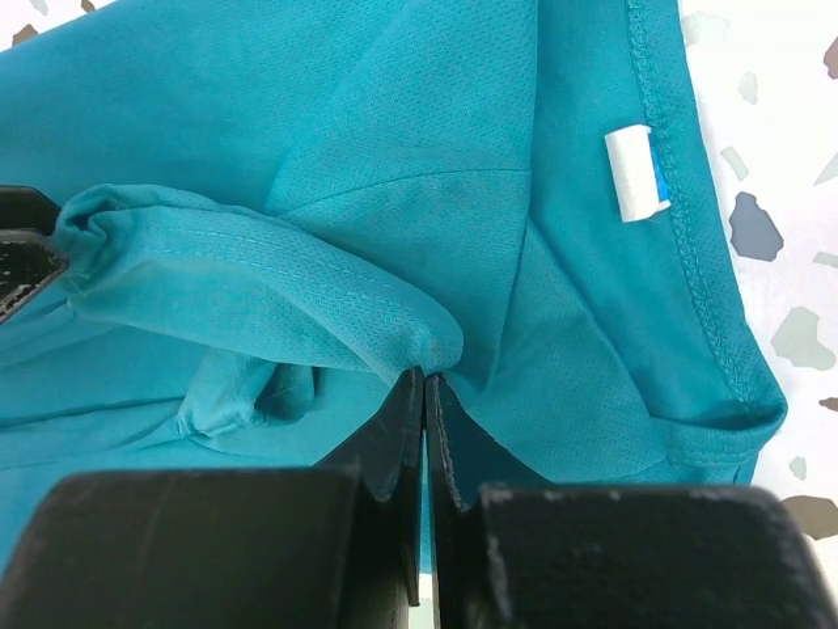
**Question:** Let me know the depth of the small white tag. A rough figure will do. Tell me briefly.
**Answer:** Maybe 14 centimeters.

**Question:** The small white tag, length end to end? A rough figure will do. Answer in a sentence.
**Answer:** I'd put the small white tag at 3 centimeters.

